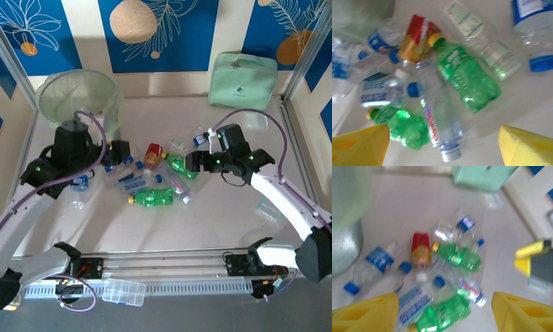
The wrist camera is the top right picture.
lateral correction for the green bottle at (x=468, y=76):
right: 1.5 inches
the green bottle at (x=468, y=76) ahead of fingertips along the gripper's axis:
4.8 inches
